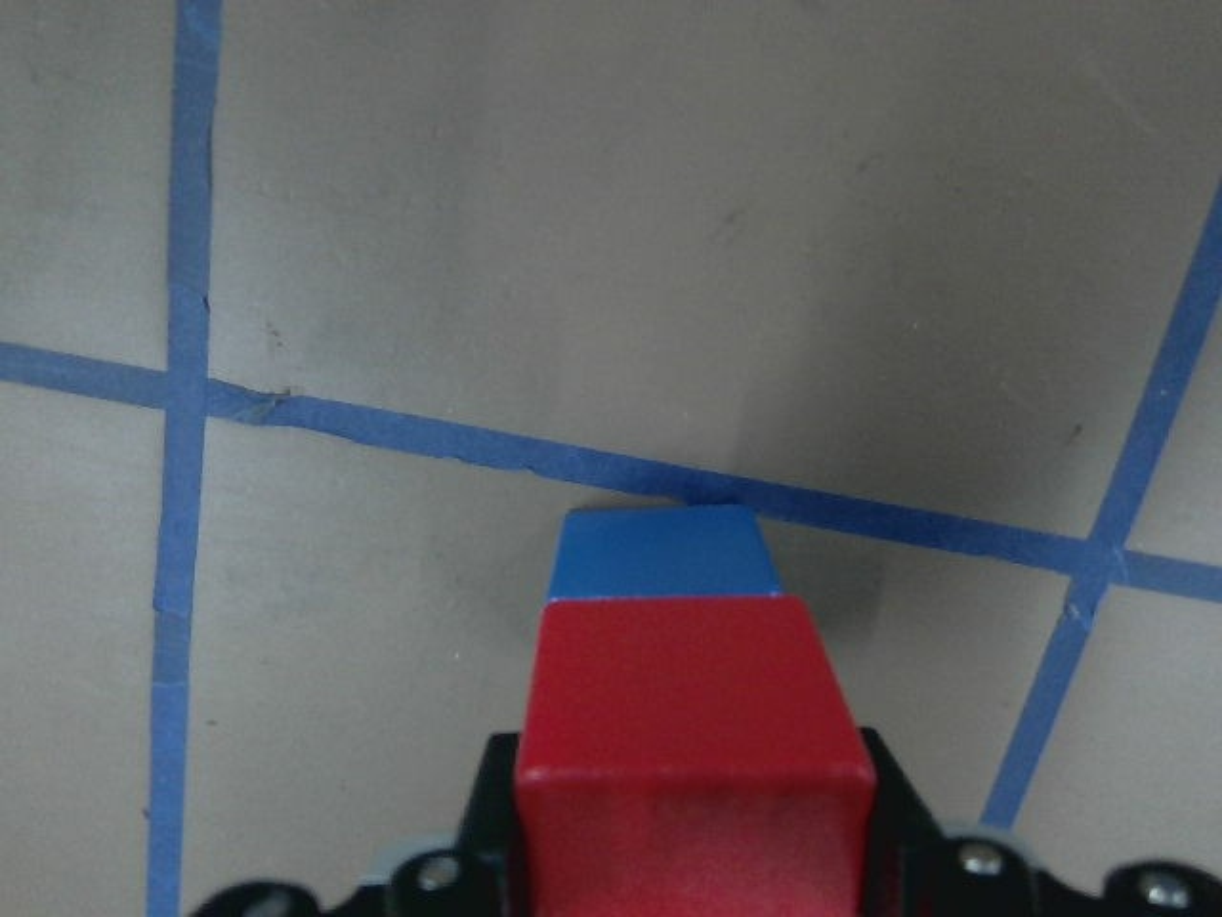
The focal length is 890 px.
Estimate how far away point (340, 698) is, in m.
0.247
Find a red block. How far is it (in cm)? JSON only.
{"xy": [697, 774], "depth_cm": 12.4}
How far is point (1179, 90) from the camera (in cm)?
19.7
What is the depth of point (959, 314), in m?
0.213
